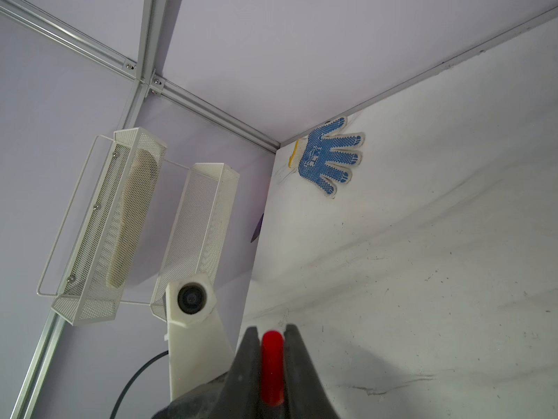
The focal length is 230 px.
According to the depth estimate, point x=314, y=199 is 52.3 centimeters from the camera.
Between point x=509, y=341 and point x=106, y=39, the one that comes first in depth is point x=509, y=341.
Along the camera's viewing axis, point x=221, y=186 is 50.6 centimeters out.
